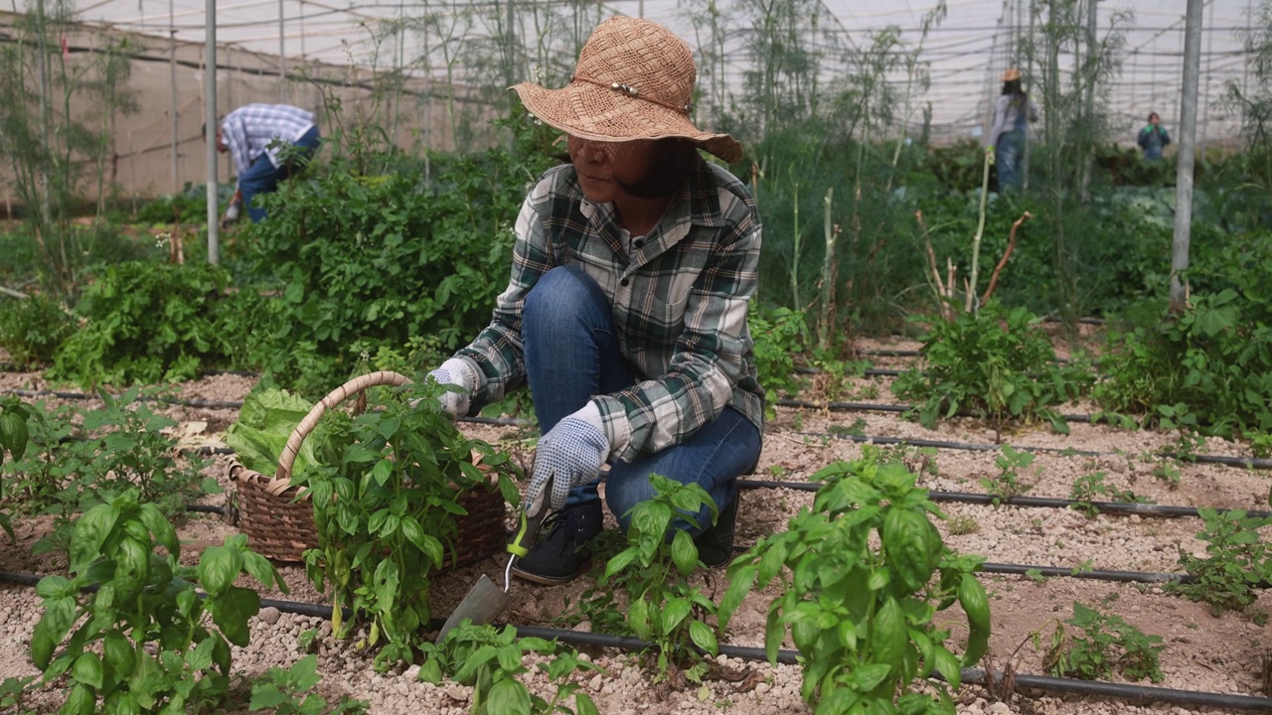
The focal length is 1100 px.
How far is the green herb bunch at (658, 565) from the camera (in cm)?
202.0
